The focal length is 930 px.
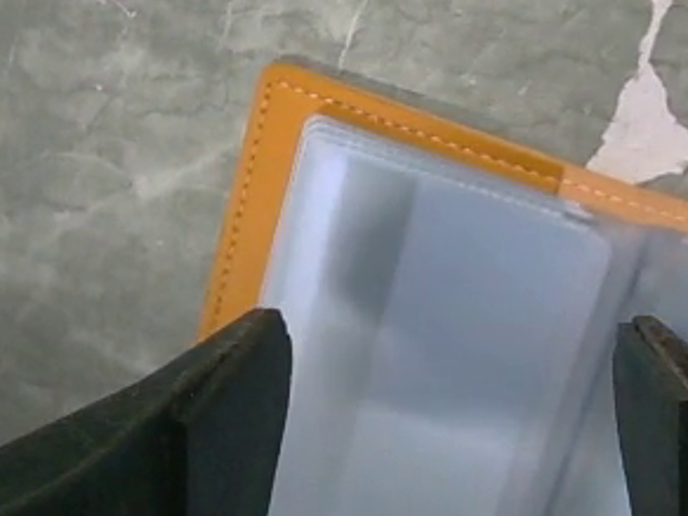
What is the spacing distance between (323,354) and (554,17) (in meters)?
0.08

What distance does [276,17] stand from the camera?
0.561 feet

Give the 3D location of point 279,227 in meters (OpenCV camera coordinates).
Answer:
(-0.012, -0.006, 0.182)

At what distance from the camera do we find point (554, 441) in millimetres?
176

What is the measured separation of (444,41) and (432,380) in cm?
6.5

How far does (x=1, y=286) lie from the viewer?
8.27 inches

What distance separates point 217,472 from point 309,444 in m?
0.08

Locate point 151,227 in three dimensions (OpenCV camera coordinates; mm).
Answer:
(-38, -6, 193)

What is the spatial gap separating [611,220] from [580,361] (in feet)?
0.09

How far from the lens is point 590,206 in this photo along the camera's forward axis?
0.16 metres

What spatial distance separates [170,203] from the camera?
19.0 cm

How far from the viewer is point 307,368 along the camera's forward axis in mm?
188

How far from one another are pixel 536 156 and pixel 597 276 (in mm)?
24

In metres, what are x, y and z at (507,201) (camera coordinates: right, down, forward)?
(0.029, -0.010, 0.164)

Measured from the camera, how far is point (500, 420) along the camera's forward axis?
178 millimetres

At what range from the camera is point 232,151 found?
7.17 inches

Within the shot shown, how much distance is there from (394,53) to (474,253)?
0.04 m

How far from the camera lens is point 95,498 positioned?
3.28 inches
